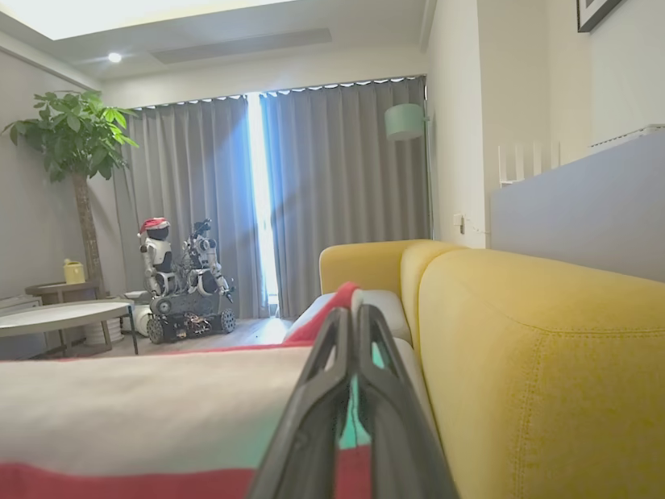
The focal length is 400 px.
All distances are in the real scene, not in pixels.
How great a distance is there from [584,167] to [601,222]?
0.15 metres

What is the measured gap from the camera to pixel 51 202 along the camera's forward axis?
3.20 m

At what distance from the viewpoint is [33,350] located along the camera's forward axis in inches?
98.06

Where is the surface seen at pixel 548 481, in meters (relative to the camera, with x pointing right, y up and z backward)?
(0.218, -0.234, -0.366)

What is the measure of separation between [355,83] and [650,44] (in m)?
2.98

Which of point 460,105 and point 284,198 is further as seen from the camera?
point 284,198

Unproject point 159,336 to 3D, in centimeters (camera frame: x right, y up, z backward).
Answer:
(-141.4, -71.6, -324.4)

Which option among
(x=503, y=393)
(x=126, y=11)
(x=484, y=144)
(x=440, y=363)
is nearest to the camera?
(x=503, y=393)

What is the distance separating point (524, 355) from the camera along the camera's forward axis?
0.41m

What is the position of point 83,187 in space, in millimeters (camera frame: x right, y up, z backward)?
(-2053, 506, -3401)

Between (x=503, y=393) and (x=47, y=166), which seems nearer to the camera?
(x=503, y=393)

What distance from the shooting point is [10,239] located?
2827 millimetres

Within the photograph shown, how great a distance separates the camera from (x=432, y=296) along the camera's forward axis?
1.08 m

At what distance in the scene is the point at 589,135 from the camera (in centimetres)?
134.7

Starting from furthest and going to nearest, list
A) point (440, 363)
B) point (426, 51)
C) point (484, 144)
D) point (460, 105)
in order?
point (426, 51) → point (460, 105) → point (484, 144) → point (440, 363)

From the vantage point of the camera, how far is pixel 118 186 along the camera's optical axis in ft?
12.91

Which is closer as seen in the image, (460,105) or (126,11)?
(460,105)

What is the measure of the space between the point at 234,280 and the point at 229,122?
4.864 feet

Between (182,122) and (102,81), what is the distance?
0.92 m

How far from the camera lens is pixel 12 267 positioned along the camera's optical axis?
9.179ft

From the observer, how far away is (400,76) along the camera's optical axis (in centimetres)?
370.5

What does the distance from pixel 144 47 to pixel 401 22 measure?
215.9 cm

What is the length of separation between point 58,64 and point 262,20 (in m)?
1.80
